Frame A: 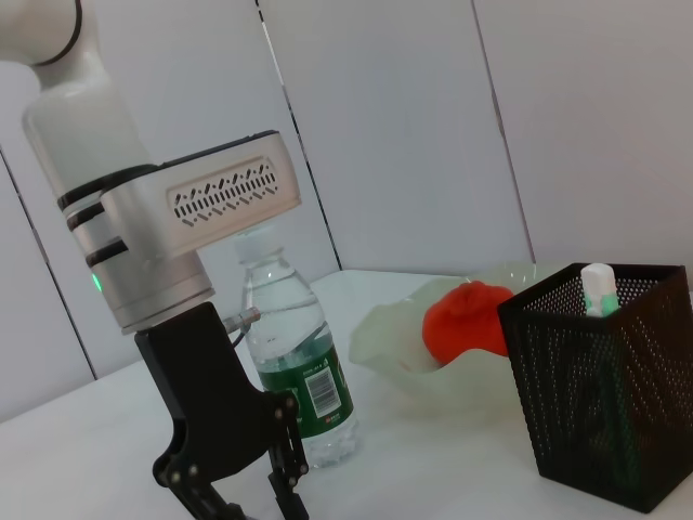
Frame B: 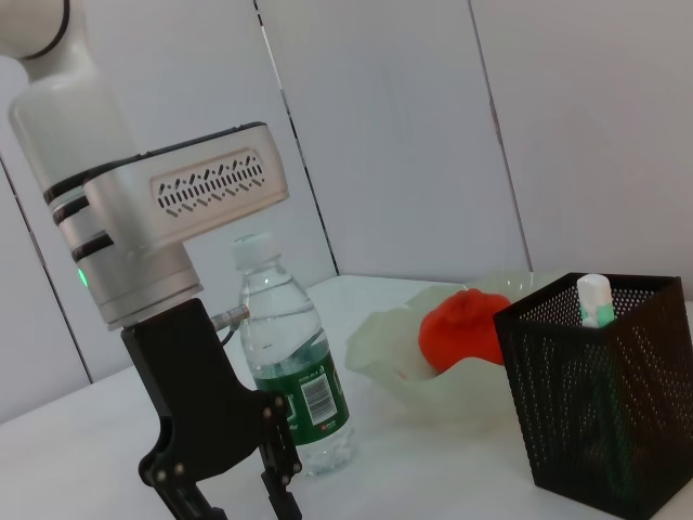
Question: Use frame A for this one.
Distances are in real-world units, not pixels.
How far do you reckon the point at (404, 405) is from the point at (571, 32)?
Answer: approx. 37.0cm

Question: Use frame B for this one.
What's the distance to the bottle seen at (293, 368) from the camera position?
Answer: approx. 45.4cm

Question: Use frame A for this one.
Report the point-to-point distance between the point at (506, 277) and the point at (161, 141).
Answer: approx. 54.2cm

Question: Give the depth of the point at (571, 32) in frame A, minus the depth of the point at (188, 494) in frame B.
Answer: 28.0cm

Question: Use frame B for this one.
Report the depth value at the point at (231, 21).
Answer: approx. 96.5cm

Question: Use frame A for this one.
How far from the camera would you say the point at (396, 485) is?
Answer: approx. 42.9cm

